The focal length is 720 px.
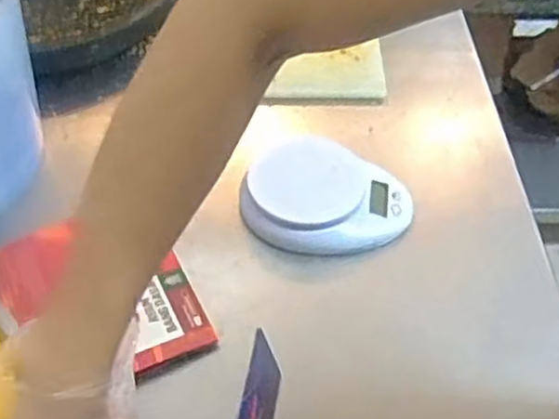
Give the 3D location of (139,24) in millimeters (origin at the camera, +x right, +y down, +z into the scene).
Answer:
(-160, -213, 800)

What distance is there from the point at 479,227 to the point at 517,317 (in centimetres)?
9.0

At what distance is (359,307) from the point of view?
64.8 centimetres

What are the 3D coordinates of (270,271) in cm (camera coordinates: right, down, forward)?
(-1.0, 5.5, 65.4)

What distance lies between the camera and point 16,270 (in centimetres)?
63.0

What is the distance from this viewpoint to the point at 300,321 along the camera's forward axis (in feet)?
2.080

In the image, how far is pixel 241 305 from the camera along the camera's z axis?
633 mm

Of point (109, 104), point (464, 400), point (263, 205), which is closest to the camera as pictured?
point (464, 400)

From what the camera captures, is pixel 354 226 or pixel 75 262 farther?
pixel 354 226

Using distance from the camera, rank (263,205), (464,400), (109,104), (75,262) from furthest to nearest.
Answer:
(109,104)
(263,205)
(464,400)
(75,262)

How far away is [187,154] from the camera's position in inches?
15.01

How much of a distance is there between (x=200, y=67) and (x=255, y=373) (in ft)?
0.576

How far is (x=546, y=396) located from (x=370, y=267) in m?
0.167

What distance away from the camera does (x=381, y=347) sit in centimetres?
62.5

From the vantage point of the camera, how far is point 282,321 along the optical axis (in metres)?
0.632

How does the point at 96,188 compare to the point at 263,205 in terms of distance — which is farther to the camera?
the point at 263,205

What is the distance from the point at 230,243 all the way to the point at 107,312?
0.287 meters

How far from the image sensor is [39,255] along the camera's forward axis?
64.7cm

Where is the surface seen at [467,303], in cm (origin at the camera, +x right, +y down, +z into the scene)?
(15.6, 7.8, 64.6)

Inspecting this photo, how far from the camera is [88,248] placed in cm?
36.2

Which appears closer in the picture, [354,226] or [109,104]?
[354,226]

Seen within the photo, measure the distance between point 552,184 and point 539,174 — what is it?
38 mm

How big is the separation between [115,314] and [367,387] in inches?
11.12
